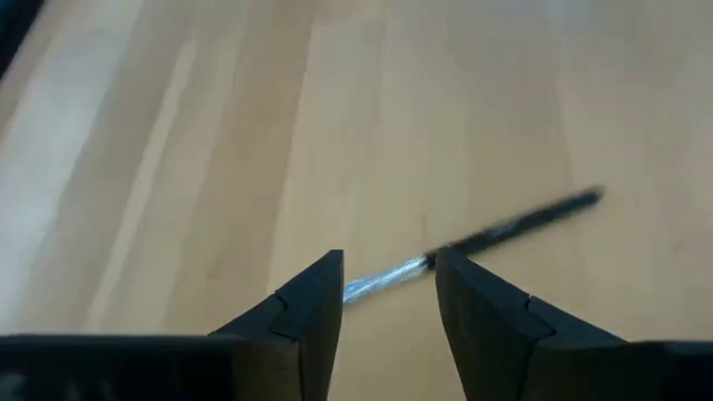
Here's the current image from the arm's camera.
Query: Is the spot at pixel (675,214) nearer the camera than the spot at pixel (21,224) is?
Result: yes
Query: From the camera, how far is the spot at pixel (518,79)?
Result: 188 millimetres
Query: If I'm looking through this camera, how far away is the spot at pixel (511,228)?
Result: 159 millimetres
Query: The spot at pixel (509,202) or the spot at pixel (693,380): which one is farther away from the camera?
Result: the spot at pixel (509,202)
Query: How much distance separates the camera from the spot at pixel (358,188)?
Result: 182 millimetres
